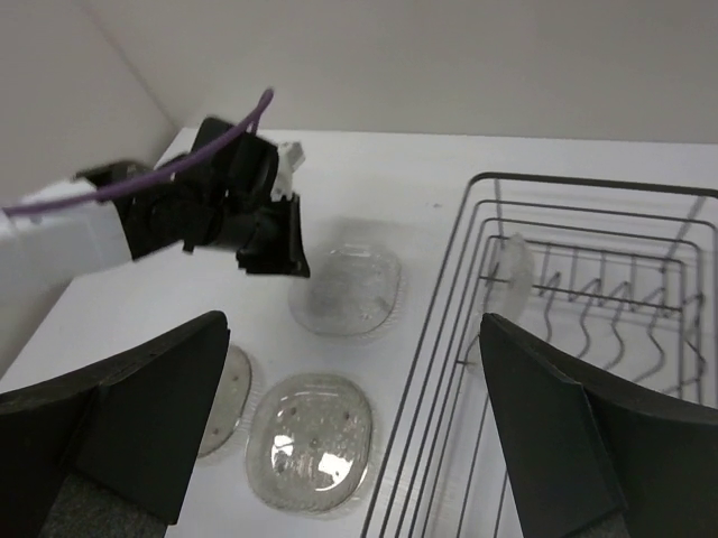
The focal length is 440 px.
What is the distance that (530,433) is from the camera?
0.10 metres

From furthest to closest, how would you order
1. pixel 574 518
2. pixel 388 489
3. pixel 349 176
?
pixel 349 176, pixel 388 489, pixel 574 518

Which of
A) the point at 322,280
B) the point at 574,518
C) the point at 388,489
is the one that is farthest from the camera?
the point at 322,280

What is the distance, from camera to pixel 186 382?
11.6 centimetres

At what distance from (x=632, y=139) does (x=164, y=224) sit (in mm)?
596

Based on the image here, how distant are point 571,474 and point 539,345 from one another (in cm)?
3.4

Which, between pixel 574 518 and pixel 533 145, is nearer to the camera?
pixel 574 518

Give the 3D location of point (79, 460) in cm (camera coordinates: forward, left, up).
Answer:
(7.4, 4.9, -3.3)

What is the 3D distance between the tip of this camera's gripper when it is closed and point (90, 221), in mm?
254

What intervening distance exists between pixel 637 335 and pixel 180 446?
0.48 meters

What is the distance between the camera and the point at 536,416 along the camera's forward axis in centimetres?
9.9

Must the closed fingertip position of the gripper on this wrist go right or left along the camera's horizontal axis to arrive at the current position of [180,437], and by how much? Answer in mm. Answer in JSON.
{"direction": "left", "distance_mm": 43}

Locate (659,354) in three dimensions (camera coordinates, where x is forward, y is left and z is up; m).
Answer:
(0.443, -0.295, -0.091)

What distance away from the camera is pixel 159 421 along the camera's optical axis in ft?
0.33

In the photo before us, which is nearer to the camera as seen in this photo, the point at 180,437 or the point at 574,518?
the point at 574,518

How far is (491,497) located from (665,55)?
516mm

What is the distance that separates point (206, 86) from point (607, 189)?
0.68 metres

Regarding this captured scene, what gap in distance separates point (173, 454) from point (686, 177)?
2.119ft

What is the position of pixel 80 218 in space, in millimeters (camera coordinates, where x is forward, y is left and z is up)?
(304, 201, 33)

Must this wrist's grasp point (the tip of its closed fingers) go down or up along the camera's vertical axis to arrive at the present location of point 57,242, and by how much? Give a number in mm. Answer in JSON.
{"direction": "up", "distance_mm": 35}

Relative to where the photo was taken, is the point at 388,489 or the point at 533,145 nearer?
the point at 388,489

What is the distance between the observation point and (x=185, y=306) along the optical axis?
0.64 metres

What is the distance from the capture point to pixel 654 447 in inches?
2.27

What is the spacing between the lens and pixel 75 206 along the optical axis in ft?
1.00

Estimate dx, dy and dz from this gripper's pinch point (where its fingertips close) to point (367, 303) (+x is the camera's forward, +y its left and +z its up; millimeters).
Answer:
(416, -4, -29)

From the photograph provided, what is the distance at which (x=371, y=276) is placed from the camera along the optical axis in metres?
0.59

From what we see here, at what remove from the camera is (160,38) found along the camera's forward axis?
722 millimetres
